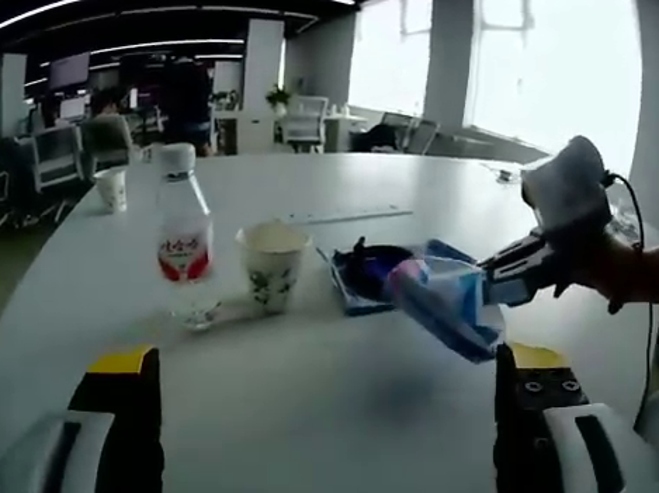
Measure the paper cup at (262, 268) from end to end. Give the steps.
Actual span ≈ 8.5 cm
Endpoints: (252, 297), (279, 223)
Span in the image = √((279 − 252)² + (297 − 223)²) = 79 px
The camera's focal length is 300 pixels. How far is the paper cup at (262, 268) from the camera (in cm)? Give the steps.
Distance = focal length × actual span ÷ span in the image = 300 × 8.5 ÷ 79 = 32.3 cm
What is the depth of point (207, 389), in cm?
20.7
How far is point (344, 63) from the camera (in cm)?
431.5
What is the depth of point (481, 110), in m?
2.411
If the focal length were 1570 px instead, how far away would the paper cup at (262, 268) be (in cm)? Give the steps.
Distance = focal length × actual span ÷ span in the image = 1570 × 8.5 ÷ 79 = 168.9 cm
